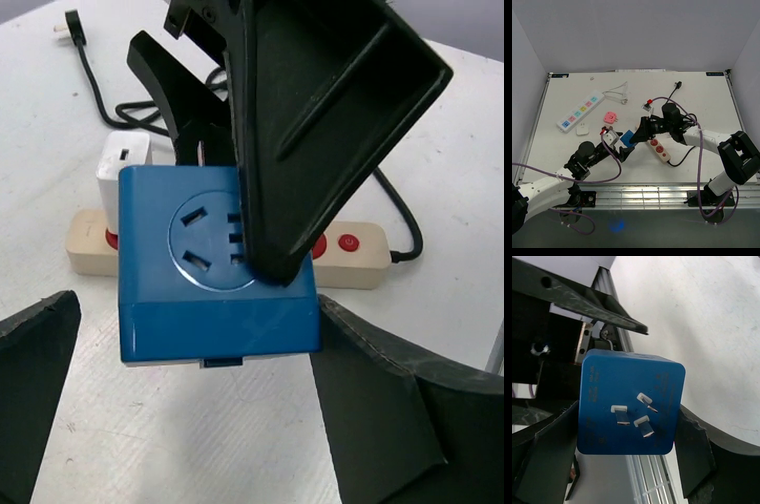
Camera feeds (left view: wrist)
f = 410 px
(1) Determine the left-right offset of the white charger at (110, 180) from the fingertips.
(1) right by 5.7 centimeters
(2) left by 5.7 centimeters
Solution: 2
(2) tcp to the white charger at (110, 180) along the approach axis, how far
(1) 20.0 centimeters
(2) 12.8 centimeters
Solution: 2
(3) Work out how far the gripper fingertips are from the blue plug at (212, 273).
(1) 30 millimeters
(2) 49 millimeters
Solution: 1
